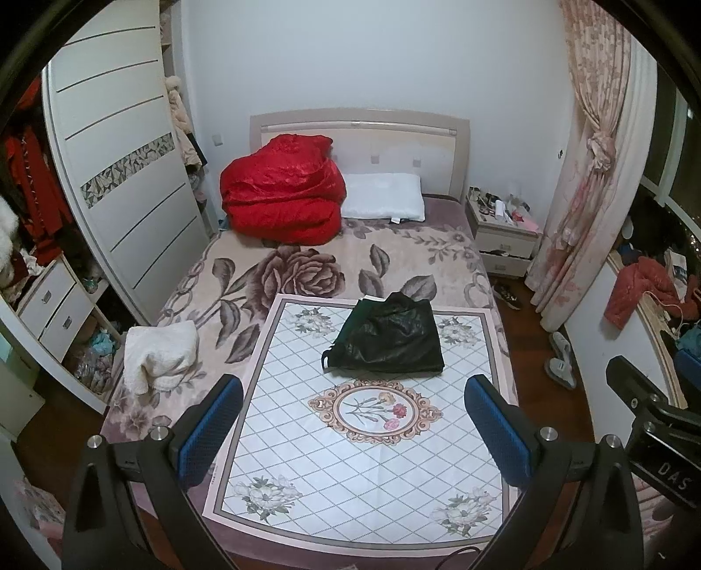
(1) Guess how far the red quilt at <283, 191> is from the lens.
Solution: about 110.7 centimeters
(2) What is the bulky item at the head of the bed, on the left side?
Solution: It is a bundled-up, shiny red quilt or puffy bedding.
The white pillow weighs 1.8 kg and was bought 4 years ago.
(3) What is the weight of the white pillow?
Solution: 1.8 kg
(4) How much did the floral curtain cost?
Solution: Can't tell from the photo.
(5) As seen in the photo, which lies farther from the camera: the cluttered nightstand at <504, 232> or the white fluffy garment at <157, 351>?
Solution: the cluttered nightstand
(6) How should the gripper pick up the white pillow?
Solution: Pinch one edge gently and lift slowly.
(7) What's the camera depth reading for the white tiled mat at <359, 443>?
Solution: about 63.8 centimeters
